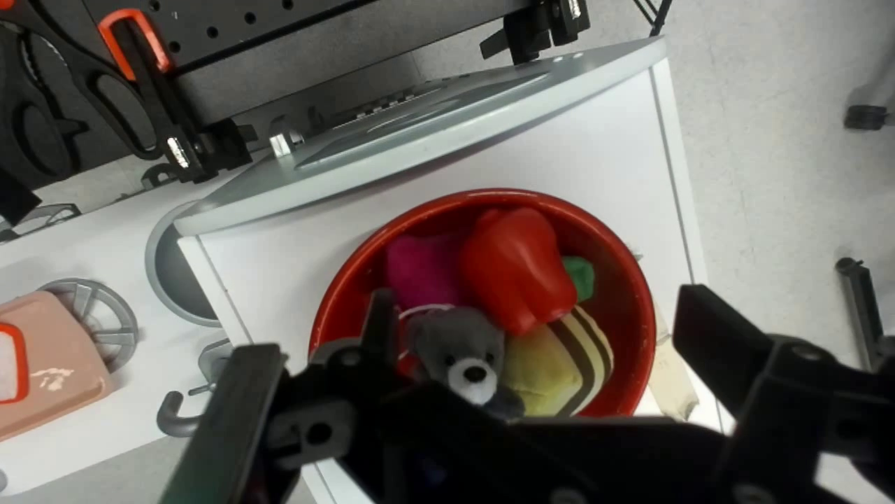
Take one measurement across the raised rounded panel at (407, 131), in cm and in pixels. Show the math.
True span: about 24.4 cm
Edges: (181, 213), (662, 39)
Span in the image = sqrt((662 - 181)^2 + (213 - 39)^2) = 512 px
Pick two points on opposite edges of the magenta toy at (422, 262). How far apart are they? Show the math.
True span: about 3.1 cm
Edges: (421, 237), (426, 305)
Span in the image = sqrt((426 - 421)^2 + (305 - 237)^2) = 68 px
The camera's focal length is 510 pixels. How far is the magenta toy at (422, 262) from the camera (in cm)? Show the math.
Depth = focal length * true span / span in the image = 510 * 3.1 / 68 = 23.2 cm
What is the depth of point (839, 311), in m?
1.269
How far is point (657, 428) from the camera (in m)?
0.096
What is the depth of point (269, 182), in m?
0.249
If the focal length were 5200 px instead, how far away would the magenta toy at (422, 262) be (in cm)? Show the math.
Depth = focal length * true span / span in the image = 5200 * 3.1 / 68 = 237.1 cm
